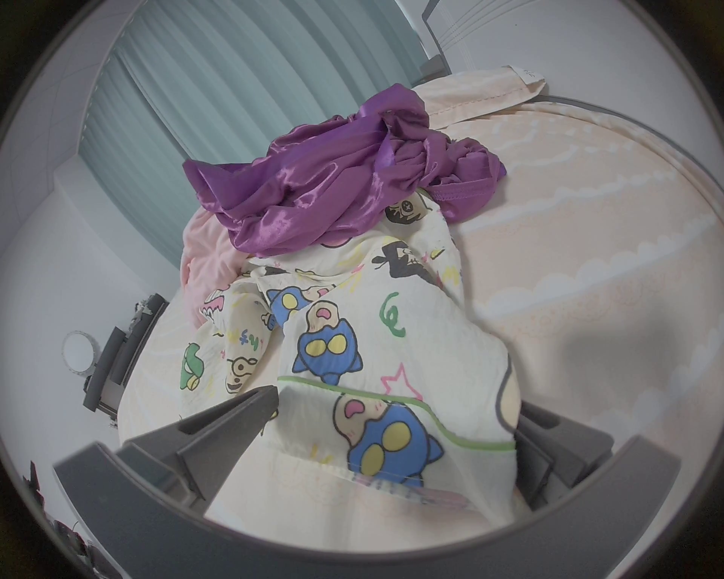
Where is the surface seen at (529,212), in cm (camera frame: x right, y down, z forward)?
(13.6, -6.2, 11.9)

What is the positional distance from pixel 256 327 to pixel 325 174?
0.128 m

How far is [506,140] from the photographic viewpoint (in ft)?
0.675

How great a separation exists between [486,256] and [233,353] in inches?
7.87

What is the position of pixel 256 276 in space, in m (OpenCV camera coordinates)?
(-0.092, -0.012, 0.160)

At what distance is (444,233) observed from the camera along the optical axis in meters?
0.124

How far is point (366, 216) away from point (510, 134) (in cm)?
32.6

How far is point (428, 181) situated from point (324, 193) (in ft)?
0.255

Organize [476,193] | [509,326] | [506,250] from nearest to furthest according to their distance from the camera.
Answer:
1. [509,326]
2. [506,250]
3. [476,193]

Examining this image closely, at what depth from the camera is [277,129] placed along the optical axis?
1.002m

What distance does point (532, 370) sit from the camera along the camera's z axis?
0.068 m

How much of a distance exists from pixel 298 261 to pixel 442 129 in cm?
43.1

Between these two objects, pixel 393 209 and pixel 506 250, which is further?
pixel 393 209

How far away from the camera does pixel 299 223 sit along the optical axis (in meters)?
0.125

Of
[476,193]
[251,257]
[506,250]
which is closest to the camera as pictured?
[506,250]

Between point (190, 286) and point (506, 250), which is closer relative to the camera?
point (506, 250)

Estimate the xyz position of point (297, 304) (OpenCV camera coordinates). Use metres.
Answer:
(-0.046, 0.010, 0.137)

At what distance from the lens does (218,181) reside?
12.3cm

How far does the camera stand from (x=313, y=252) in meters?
0.147

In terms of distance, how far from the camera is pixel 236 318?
13.6cm

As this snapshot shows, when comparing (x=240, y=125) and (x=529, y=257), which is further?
(x=240, y=125)

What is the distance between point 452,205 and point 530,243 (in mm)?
66

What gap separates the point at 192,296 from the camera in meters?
0.185
